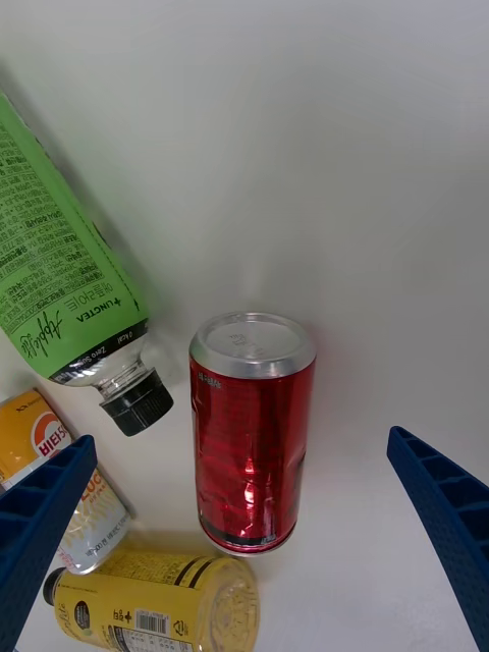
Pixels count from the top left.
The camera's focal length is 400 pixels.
How wide is the red can, so I know how far to open the claw? 0.048 m.
The length of the red can is what? 0.108 m.
What's the distance to the red can from the camera position? 0.153 m.
